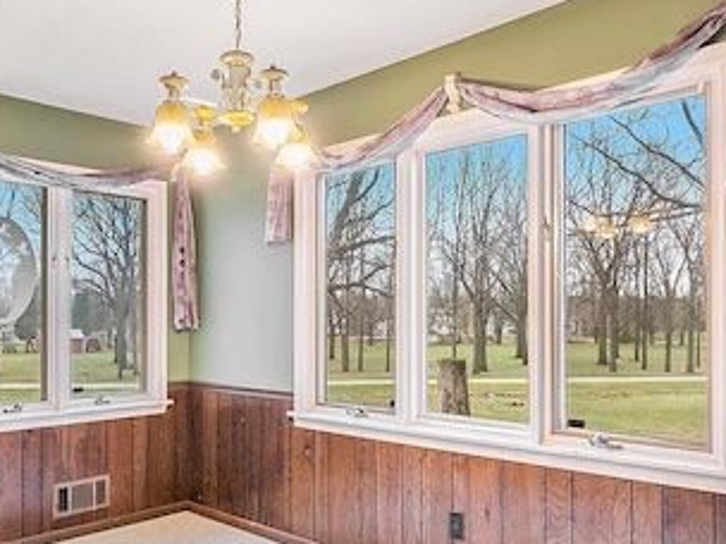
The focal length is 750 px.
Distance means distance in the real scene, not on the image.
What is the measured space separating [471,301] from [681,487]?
121 cm

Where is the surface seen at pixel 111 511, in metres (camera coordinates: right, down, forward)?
(-1.54, 1.47, 4.34)

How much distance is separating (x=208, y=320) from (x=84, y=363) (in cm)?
83

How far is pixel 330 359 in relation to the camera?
13.6ft

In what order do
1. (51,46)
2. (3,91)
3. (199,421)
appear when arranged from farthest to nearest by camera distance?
(199,421), (3,91), (51,46)

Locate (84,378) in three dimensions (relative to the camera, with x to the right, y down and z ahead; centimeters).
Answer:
(-170, 65, 436)

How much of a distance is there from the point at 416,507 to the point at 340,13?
2.26m

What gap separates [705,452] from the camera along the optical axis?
112 inches

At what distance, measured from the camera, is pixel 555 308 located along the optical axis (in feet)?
10.8

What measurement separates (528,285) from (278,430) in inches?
68.3

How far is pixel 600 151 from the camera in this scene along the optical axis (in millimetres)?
3243

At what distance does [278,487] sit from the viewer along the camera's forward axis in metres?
4.23

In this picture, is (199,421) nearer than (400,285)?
No

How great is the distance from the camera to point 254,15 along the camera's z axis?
315 centimetres

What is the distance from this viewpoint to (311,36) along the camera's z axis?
135 inches

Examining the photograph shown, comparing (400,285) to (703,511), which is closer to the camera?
(703,511)

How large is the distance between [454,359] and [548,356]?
533mm

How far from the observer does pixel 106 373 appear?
4484 mm

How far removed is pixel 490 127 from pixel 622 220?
2.35 feet

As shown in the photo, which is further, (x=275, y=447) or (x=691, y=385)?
(x=275, y=447)

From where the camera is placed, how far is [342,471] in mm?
3910

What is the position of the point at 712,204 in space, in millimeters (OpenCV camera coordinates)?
(1223, -234, 2859)

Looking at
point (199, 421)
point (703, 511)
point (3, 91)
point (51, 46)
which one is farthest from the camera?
point (199, 421)
